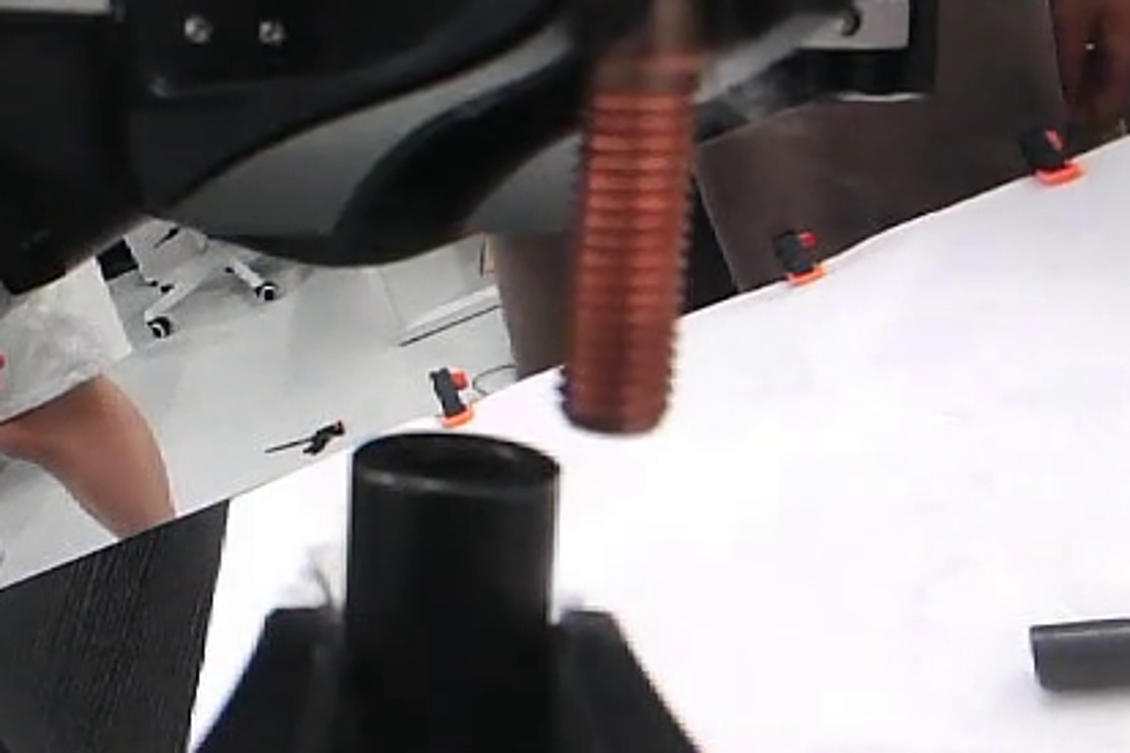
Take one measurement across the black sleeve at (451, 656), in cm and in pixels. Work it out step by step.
Actual span ≈ 1.7 cm
Edge pixels: (342, 650), (552, 662)
Span in the image = sqrt((552 - 342)^2 + (662 - 650)^2) = 210 px
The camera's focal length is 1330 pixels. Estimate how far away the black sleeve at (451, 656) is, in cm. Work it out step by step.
Distance from the camera = focal length * actual span / span in the image = 1330 * 1.7 / 210 = 10.8 cm
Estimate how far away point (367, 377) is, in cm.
287.2
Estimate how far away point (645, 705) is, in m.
0.10
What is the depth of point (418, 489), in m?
0.10
